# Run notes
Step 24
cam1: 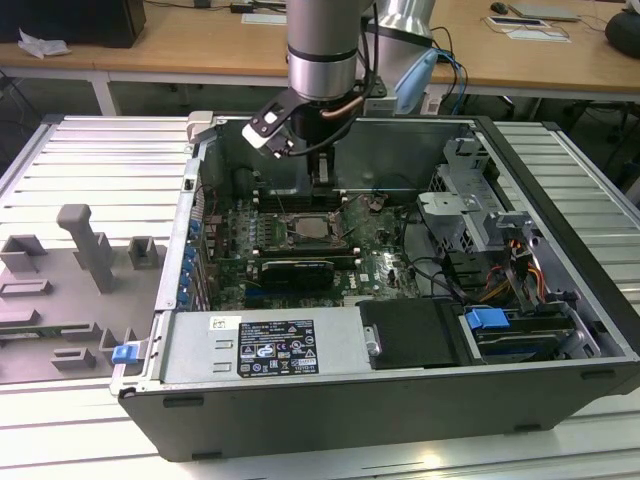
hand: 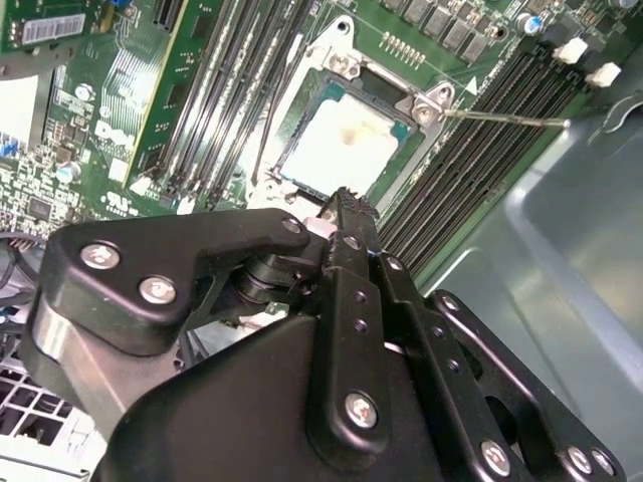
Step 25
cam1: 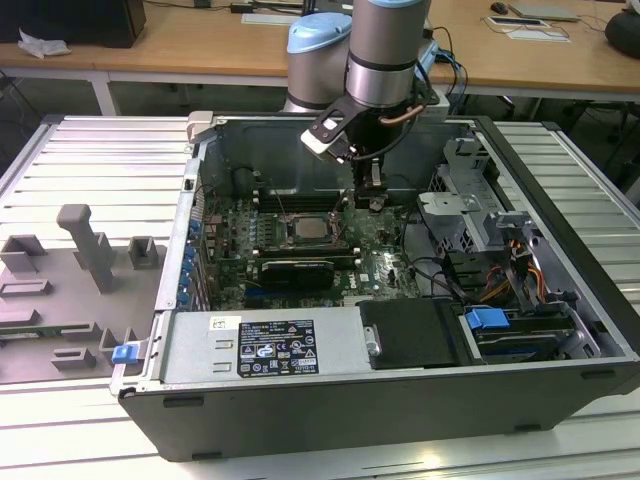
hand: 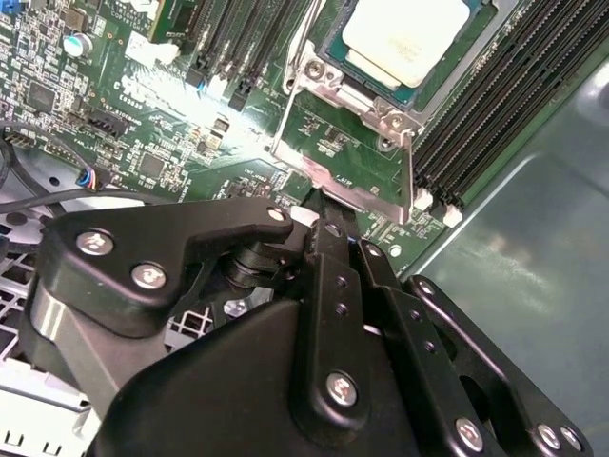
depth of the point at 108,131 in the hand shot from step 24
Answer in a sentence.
I'd say 197 mm.

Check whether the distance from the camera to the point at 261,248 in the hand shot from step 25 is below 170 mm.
yes

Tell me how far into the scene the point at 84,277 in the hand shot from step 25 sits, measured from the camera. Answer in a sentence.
The camera is 63 mm from the point at 84,277 in the hand shot from step 25.

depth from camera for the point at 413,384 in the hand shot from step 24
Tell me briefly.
Close to 84 mm.

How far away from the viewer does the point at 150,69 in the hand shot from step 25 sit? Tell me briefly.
174 mm from the camera.

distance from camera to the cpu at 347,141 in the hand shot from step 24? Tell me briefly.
192 mm, roughly.

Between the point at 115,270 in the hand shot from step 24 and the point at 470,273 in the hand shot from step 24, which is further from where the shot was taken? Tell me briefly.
the point at 470,273 in the hand shot from step 24

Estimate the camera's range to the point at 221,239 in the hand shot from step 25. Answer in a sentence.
The camera is 94 mm from the point at 221,239 in the hand shot from step 25.

